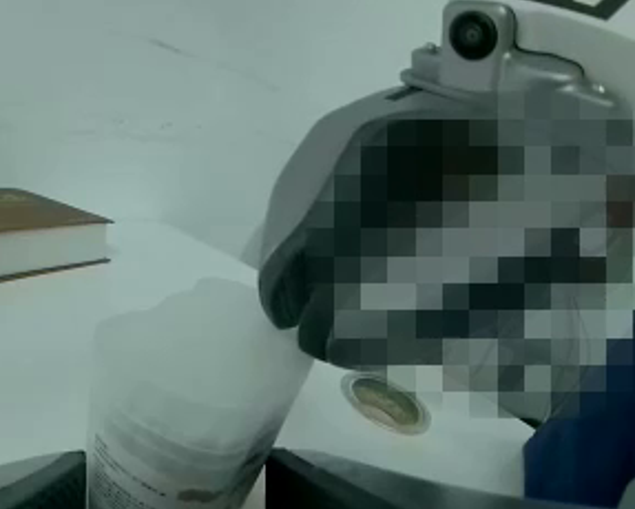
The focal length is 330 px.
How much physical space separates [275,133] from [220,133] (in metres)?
0.168

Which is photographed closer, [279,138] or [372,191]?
[372,191]

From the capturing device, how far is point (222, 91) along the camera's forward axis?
2.083 ft

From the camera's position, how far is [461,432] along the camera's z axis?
243 millimetres

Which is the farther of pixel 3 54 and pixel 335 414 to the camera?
pixel 3 54

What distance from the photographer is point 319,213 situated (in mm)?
91

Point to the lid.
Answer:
[206,321]

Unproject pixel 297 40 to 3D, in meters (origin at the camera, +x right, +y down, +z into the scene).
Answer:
(-0.015, -0.504, 0.762)

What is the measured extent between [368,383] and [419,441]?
0.063 meters

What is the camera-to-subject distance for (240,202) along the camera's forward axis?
0.771m

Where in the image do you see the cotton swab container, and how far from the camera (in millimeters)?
(169, 461), 53 millimeters

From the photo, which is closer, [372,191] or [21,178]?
[372,191]

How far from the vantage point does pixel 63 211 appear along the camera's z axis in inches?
11.76

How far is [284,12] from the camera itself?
27.67 inches

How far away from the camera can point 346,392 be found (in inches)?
9.49

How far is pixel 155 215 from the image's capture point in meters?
0.595

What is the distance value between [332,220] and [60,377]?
17.0 centimetres

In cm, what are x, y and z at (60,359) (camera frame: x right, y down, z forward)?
(-14.9, 6.3, 15.2)
